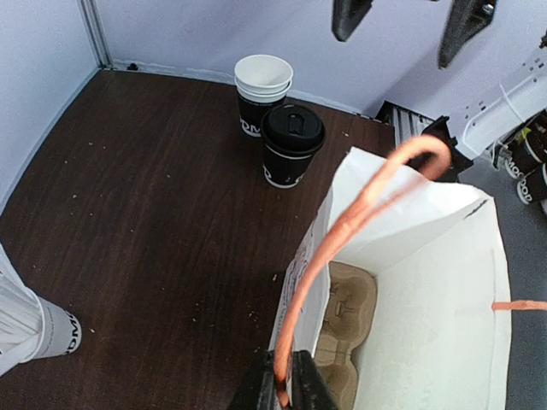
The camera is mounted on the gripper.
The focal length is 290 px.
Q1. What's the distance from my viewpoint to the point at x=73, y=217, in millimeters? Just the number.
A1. 383

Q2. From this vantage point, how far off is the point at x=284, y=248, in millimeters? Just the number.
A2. 413

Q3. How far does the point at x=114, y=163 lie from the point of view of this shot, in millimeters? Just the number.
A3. 436

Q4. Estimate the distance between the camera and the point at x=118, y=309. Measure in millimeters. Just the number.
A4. 338

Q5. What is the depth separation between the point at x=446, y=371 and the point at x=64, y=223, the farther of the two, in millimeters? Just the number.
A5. 213

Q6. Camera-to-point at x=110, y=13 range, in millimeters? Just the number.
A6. 465

